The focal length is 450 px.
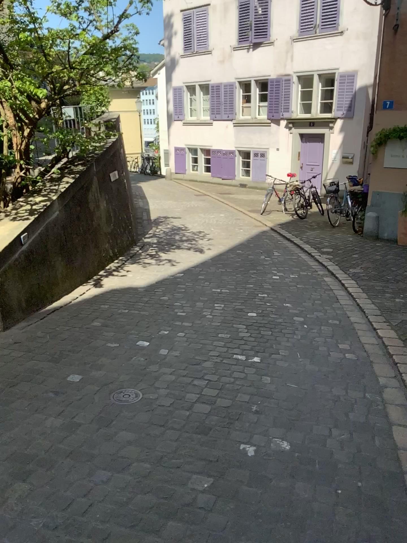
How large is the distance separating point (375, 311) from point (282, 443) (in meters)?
2.69

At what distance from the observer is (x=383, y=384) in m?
3.04

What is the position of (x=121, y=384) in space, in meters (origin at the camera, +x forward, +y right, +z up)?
(2.87, -0.53, -0.73)

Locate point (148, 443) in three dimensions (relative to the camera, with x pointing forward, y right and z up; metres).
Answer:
(2.26, -0.28, -0.87)

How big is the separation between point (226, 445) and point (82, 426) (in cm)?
77

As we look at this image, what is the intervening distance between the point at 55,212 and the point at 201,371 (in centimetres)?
243

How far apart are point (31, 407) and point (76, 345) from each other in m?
0.91

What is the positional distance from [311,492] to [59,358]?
197cm

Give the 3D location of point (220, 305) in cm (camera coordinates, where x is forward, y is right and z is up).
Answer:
(462, 17, -36)

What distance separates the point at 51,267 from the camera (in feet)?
14.7

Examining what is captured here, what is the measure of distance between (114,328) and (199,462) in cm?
191

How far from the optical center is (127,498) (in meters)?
1.88

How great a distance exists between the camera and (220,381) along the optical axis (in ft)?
9.77

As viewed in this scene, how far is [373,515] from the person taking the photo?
1837 mm

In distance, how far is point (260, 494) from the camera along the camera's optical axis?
6.36 ft

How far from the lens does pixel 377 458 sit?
7.29 feet

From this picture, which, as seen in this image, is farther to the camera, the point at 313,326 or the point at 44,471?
the point at 313,326

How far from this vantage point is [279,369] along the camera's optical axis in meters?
3.22

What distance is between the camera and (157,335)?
3.76 meters
